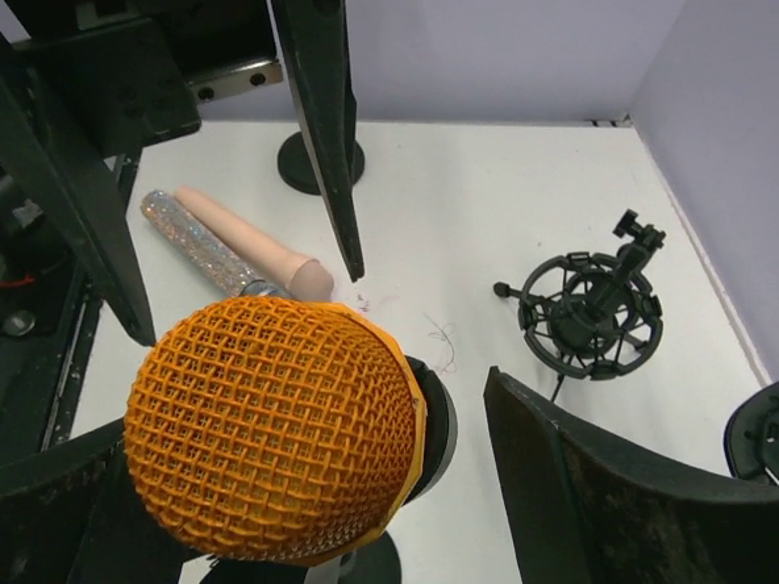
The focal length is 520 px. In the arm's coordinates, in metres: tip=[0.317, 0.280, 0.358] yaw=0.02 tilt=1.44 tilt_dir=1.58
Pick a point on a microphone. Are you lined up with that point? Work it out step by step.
Microphone: at (279, 437)
Spot straight below the gripper: (331, 559)
Error right in the image ≈ -0.013 m
Error up in the image ≈ -0.038 m (measured in the arm's xy plane; from this camera angle, the point appears above the landing spot)
Image right, in the arm's axes = (cos(yaw), sin(yaw)) = (cos(0.02), sin(0.02)) = (1.000, 0.020)
Image up, in the arm's axes = (-sin(yaw), cos(yaw)) = (-0.020, 1.000)
Move = error right · image right + error up · image up = -0.013 · (1.000, 0.020) + (-0.038) · (-0.020, 1.000) = (-0.012, -0.038) m
Target = tip + move = (0.317, 0.280) + (-0.012, -0.038) = (0.305, 0.242) m
Distance to move = √((-0.012)² + (-0.038)²) = 0.040 m
Lined up (within 0.02 m)? 0.040 ≥ 0.02, so no
